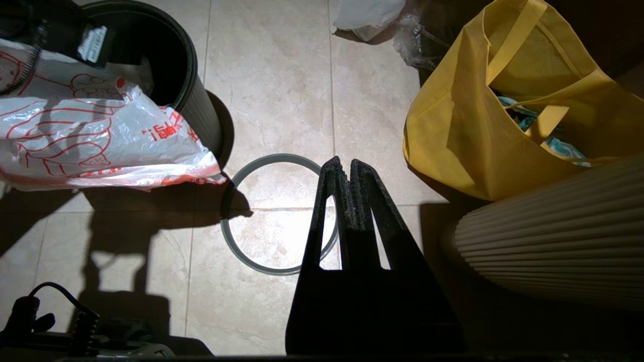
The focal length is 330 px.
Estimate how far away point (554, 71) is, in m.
0.442
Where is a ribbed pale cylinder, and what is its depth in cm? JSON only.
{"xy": [551, 242], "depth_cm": 38.7}
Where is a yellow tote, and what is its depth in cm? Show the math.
Location: (517, 54)
Edge pixels: (452, 187), (589, 54)
Size in the image = sqrt((589 - 452)^2 + (187 - 54)^2) = 191 px
Physical size: about 28.5 cm
Distance = focal length * physical size / size in the image = 330 * 28.5 / 191 = 49.2 cm
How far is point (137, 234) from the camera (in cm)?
67.7
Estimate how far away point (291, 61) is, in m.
0.787
